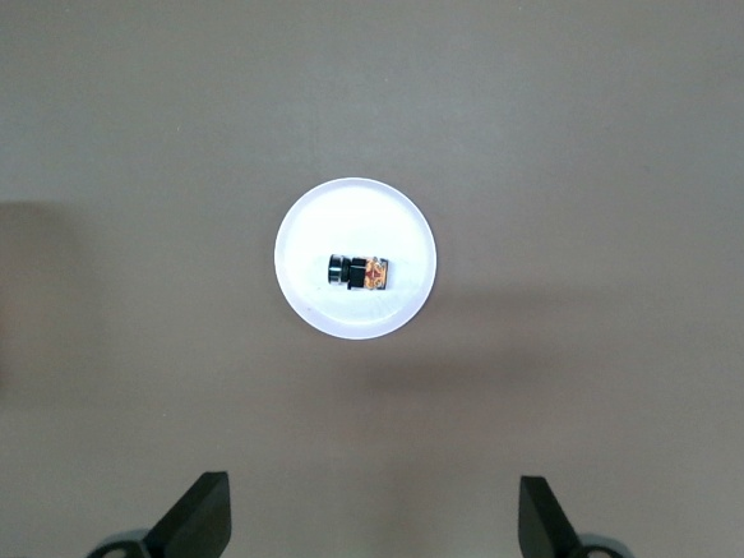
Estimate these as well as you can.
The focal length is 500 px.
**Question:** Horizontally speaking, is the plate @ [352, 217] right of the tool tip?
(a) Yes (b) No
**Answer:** (b)

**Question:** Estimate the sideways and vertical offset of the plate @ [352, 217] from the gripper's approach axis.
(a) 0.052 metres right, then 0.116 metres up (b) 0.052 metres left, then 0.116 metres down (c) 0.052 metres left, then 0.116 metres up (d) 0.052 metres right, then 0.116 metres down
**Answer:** (c)

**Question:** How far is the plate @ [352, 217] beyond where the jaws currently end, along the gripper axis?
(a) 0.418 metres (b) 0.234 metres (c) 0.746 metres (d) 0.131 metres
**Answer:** (a)

